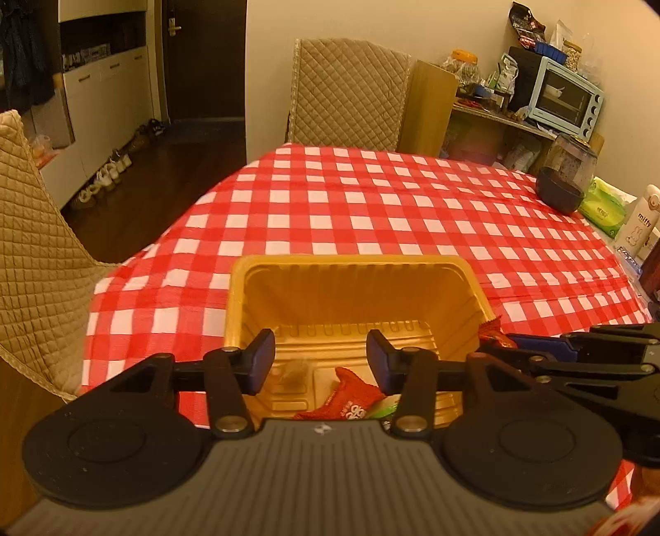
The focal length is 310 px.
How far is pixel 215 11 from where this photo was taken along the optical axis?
6.482ft

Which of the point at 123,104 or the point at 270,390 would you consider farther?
the point at 123,104

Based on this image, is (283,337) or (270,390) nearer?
(270,390)

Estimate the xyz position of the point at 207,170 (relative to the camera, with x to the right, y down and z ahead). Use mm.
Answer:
(-800, -627, 1990)

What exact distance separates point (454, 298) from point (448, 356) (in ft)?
0.178

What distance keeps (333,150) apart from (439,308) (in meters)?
0.398

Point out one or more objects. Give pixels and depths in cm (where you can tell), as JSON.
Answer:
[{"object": "white bottle", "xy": [641, 226]}, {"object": "pale blue toaster oven", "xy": [564, 96]}, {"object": "wooden shelf", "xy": [496, 118], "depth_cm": 91.8}]

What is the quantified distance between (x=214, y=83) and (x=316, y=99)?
208.9cm

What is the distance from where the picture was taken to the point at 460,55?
95.5 cm

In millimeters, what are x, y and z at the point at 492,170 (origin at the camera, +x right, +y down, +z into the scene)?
(397, -210, 616)

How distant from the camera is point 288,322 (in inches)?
11.03

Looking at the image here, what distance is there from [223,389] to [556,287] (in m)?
0.460

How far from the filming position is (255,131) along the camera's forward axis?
51.85 inches

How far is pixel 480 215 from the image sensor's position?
45.8cm

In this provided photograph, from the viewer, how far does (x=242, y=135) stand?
247.4 cm

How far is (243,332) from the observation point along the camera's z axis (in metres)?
0.205

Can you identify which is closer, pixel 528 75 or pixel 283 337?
pixel 283 337

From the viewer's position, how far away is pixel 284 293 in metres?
0.264
